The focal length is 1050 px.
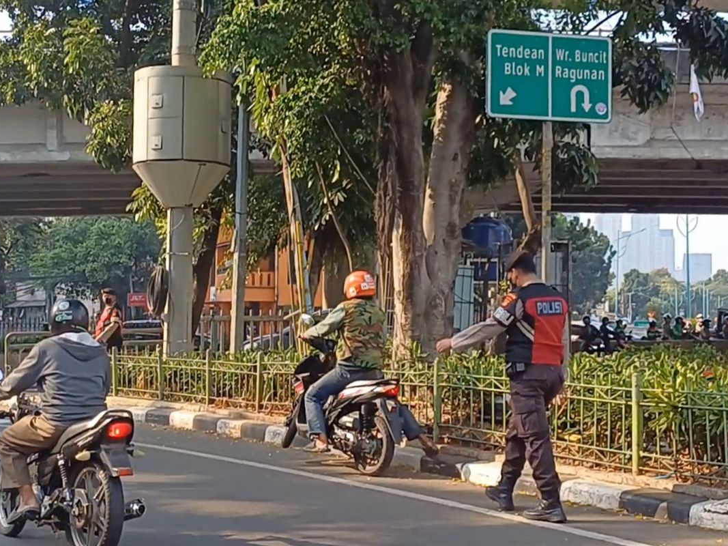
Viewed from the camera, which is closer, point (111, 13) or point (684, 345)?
point (111, 13)

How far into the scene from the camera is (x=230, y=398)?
40.4ft

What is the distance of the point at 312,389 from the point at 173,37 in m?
7.40

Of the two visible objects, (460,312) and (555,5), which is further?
(460,312)

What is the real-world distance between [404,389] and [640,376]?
2584mm

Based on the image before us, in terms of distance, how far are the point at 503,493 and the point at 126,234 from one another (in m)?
47.6

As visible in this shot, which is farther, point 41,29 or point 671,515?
point 41,29

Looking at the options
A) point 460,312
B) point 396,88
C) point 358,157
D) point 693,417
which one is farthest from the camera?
point 460,312

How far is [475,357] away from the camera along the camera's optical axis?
398 inches

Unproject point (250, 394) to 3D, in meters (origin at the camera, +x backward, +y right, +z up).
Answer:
(-11.97, -1.29, -1.39)

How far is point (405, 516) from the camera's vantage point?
7163mm

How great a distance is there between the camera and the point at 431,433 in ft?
31.1

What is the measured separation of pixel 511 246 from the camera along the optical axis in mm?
23399

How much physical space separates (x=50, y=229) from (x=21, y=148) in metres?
35.0

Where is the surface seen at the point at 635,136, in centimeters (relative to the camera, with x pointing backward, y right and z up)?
(-2027, 525, 263)

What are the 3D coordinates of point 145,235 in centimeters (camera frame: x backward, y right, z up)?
(-5259, -1095, 186)

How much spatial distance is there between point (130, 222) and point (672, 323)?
92.5 ft

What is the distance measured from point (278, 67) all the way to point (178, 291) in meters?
4.66

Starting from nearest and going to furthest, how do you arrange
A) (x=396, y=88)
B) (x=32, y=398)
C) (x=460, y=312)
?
(x=32, y=398), (x=396, y=88), (x=460, y=312)

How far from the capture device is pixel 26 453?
19.9ft

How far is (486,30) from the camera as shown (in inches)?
406

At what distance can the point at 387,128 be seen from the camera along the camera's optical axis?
11320 mm

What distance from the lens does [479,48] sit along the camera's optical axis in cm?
1056
